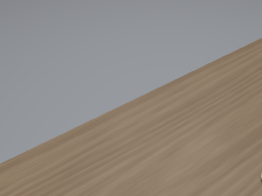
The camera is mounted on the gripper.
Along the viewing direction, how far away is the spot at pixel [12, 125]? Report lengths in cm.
Maybe 140.5 cm.

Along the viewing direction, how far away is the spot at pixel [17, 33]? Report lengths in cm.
Maybe 203.9 cm.

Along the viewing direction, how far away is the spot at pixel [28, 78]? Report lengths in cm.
Maybe 166.2 cm.

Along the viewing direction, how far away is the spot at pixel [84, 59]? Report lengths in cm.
Maybe 177.7 cm.

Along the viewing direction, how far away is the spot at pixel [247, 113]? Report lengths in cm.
Maybe 37.0 cm.

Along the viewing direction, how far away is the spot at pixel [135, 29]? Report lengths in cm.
Maybe 203.0 cm.

